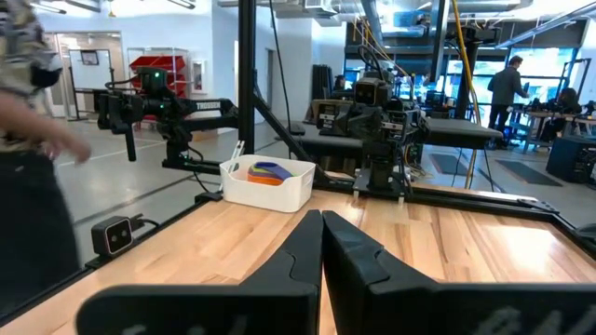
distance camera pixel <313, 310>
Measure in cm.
The camera is 3.7 cm from pixel <313, 310>.
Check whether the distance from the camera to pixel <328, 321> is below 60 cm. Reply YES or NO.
YES.
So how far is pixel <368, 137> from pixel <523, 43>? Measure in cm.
Just about 615.8 cm.
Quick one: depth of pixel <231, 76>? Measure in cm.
Its depth is about 575.5 cm.
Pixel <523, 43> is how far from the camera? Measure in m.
Somewhere near 5.033 m.
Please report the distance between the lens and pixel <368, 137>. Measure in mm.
I'd say 571 mm.
